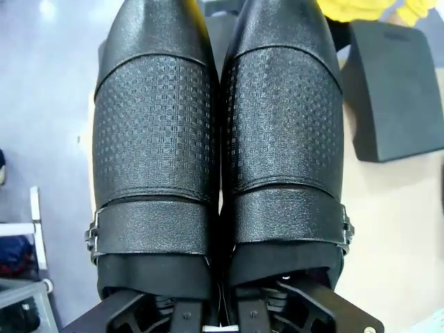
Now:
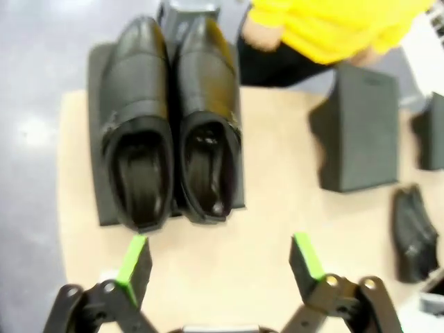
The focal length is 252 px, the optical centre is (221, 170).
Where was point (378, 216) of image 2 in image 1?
[428, 188]
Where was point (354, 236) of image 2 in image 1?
[401, 212]
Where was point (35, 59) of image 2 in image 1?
[80, 69]
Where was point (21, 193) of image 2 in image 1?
[79, 194]
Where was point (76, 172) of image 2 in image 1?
hidden
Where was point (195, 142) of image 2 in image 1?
moved
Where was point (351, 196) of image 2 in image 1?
[392, 167]
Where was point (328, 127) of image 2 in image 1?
[357, 91]
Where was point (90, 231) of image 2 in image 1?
hidden
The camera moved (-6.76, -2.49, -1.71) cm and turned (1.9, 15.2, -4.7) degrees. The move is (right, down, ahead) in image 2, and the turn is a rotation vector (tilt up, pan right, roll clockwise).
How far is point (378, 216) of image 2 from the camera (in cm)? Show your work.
Same point in image 1: (428, 188)
Lens distortion: too large to triangulate
Estimated depth ≈ 52.5 cm
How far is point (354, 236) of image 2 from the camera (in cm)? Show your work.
Same point in image 1: (401, 212)
Lens distortion: too large to triangulate
Estimated depth ≈ 49.3 cm
